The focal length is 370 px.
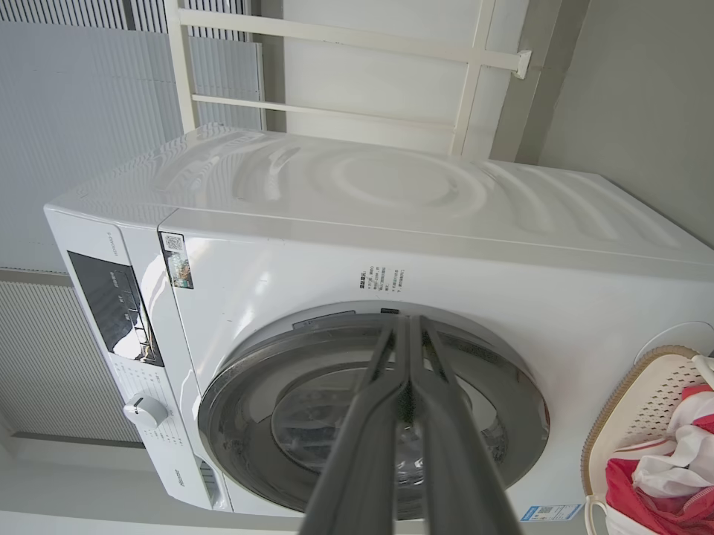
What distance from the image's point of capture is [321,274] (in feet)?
1.363

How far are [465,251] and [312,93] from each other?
0.993 meters

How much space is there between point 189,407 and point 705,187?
0.837 meters

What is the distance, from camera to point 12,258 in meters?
1.578

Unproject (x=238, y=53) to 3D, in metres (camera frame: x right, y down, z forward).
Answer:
(-0.360, -0.656, 1.132)

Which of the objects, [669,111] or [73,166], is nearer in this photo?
[669,111]

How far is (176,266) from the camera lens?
434mm

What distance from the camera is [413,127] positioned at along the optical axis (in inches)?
47.37

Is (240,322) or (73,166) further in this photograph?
(73,166)

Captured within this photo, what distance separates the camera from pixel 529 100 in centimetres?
95.6

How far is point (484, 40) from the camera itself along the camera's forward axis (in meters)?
1.008

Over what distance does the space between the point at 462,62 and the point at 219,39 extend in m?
0.738

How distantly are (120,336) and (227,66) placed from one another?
96.1 centimetres

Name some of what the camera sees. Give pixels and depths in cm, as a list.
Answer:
- door (517,416): 47.0 cm

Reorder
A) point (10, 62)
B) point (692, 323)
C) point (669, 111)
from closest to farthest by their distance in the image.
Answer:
point (692, 323)
point (669, 111)
point (10, 62)

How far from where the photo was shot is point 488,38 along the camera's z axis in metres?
1.060

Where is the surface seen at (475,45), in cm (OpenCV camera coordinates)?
(34.6, -65.1, 101.6)

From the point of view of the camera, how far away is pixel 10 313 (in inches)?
65.75
